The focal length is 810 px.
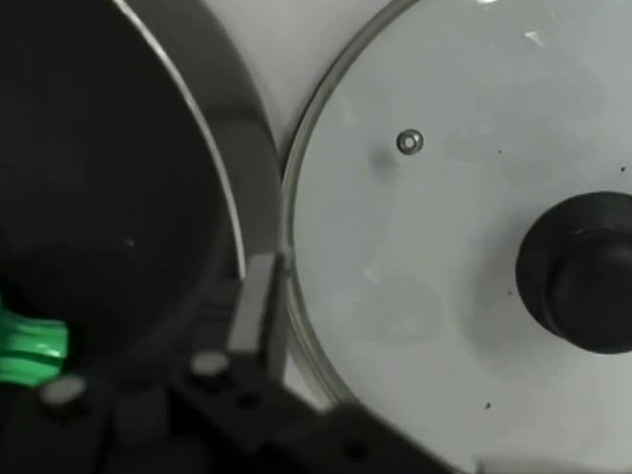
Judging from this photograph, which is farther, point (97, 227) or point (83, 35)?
point (97, 227)

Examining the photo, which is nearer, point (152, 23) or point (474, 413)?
point (152, 23)

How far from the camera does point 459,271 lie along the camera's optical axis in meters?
0.335

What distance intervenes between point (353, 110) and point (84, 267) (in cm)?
13.7

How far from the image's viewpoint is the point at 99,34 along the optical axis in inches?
12.65

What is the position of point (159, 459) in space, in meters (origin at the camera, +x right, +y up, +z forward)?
(-0.021, -0.030, 0.114)

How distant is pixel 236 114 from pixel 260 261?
11.9 cm

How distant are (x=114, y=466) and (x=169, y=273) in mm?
248

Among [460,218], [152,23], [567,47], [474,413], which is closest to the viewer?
[152,23]

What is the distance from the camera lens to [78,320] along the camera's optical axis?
0.365 meters

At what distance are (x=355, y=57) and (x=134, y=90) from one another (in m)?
0.091

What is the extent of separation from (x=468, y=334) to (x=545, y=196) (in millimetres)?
68

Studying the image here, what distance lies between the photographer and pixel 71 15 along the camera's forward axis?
32.0cm

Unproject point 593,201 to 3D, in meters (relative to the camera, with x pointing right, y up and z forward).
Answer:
(0.098, 0.013, 0.281)

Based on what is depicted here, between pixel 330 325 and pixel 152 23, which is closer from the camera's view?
pixel 152 23

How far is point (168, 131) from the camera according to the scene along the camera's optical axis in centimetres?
33.1

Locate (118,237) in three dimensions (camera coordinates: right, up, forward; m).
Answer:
(-0.084, 0.000, 0.351)

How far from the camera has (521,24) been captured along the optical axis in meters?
0.298

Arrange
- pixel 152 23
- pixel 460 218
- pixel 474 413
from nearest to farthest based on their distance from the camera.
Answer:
pixel 152 23, pixel 460 218, pixel 474 413

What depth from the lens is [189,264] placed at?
34.8 cm

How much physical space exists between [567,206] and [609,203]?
14 mm

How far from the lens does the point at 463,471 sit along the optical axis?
36.6 cm

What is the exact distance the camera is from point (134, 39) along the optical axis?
31.9cm
